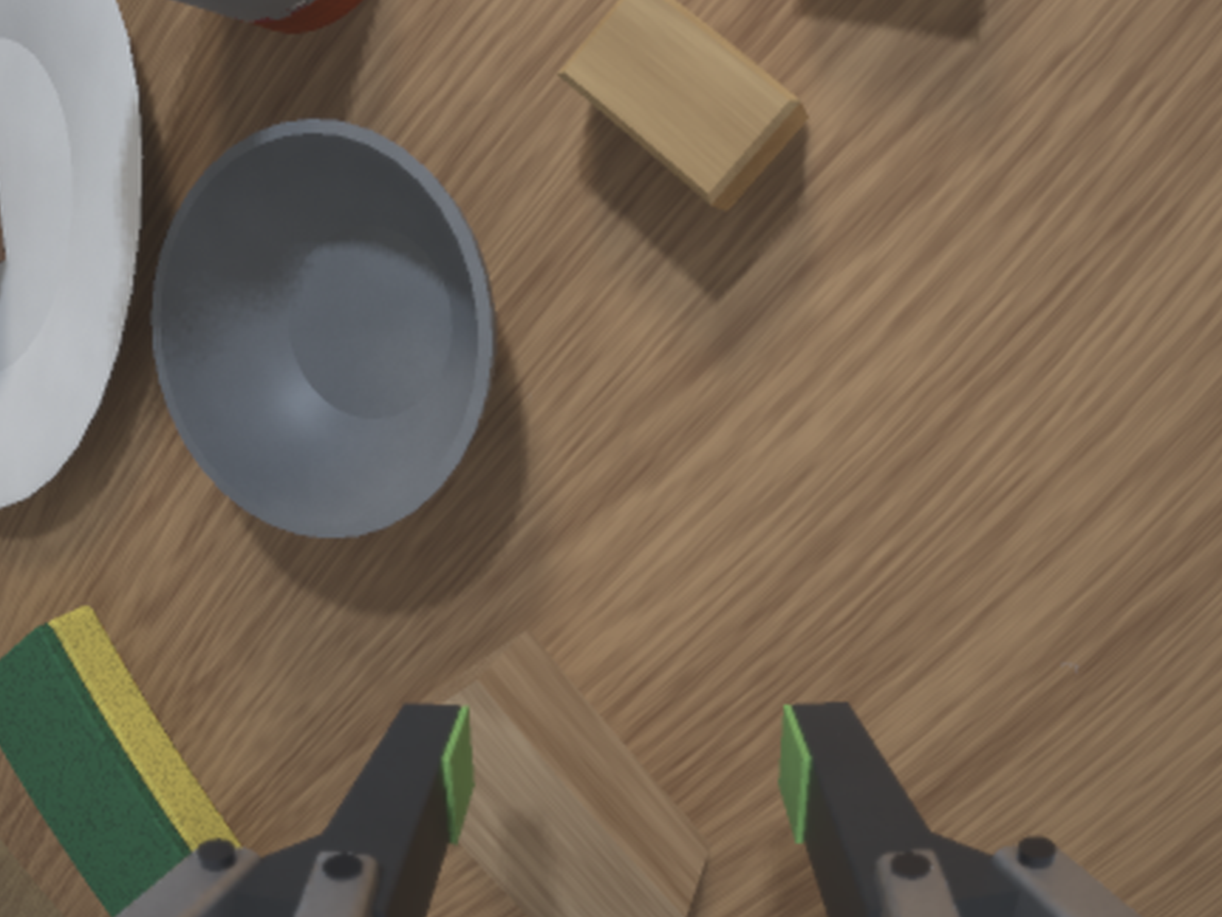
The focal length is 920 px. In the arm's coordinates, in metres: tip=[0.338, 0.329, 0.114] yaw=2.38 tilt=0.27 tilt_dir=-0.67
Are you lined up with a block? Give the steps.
Block: at (569, 808)
Where the gripper would land: (713, 586)
Error right in the picture ≈ -0.024 m
Error up in the picture ≈ -0.045 m
Picture right, in the arm's axes = (cos(yaw), sin(yaw)) = (cos(2.38), sin(2.38)) = (-0.724, 0.690)
Picture up, in the arm's axes = (-sin(yaw), cos(yaw)) = (-0.690, -0.724)
Move = error right × picture right + error up × picture up = -0.024 × (-0.724, 0.690) + (-0.045) × (-0.690, -0.724) = (0.048, 0.016) m
Goal = tip + move = (0.338, 0.329) + (0.048, 0.016) = (0.386, 0.345) m
Distance to move = √(0.048² + 0.016²) = 0.051 m
Lined up (within 0.02 m)? 0.051 ≥ 0.02, so no
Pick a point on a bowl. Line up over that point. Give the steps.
Bowl: at (323, 329)
Where the gripper would land: (713, 586)
Error right in the picture ≈ -0.096 m
Error up in the picture ≈ 0.057 m
Picture right, in the arm's axes = (cos(yaw), sin(yaw)) = (cos(2.38), sin(2.38)) = (-0.724, 0.690)
Picture up, in the arm's axes = (-sin(yaw), cos(yaw)) = (-0.690, -0.724)
Move = error right × picture right + error up × picture up = -0.096 × (-0.724, 0.690) + 0.057 × (-0.690, -0.724) = (0.030, -0.108) m
Goal = tip + move = (0.338, 0.329) + (0.030, -0.108) = (0.368, 0.221) m
Distance to move = √(0.030² + (-0.108)²) = 0.112 m
Already lined up (within 0.02 m)? 0.112 ≥ 0.02, so no
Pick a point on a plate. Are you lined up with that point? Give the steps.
Plate: at (66, 216)
Where the gripper would land: (713, 586)
Error right in the picture ≈ -0.196 m
Error up in the picture ≈ 0.092 m
Picture right, in the arm's axes = (cos(yaw), sin(yaw)) = (cos(2.38), sin(2.38)) = (-0.724, 0.690)
Picture up, in the arm's axes = (-sin(yaw), cos(yaw)) = (-0.690, -0.724)
Move = error right × picture right + error up × picture up = -0.196 × (-0.724, 0.690) + 0.092 × (-0.690, -0.724) = (0.078, -0.202) m
Goal = tip + move = (0.338, 0.329) + (0.078, -0.202) = (0.416, 0.127) m
Distance to move = √(0.078² + (-0.202)²) = 0.217 m
Lined up (within 0.02 m)? 0.217 ≥ 0.02, so no
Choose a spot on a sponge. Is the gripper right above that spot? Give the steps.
Sponge: at (94, 759)
Where the gripper would land: (713, 586)
Error right in the picture ≈ -0.189 m
Error up in the picture ≈ -0.077 m
Picture right, in the arm's axes = (cos(yaw), sin(yaw)) = (cos(2.38), sin(2.38)) = (-0.724, 0.690)
Picture up, in the arm's axes = (-sin(yaw), cos(yaw)) = (-0.690, -0.724)
Move = error right × picture right + error up × picture up = -0.189 × (-0.724, 0.690) + (-0.077) × (-0.690, -0.724) = (0.190, -0.075) m
Goal = tip + move = (0.338, 0.329) + (0.190, -0.075) = (0.528, 0.254) m
Distance to move = √(0.190² + (-0.075)²) = 0.204 m
Lined up (within 0.02 m)? 0.204 ≥ 0.02, so no
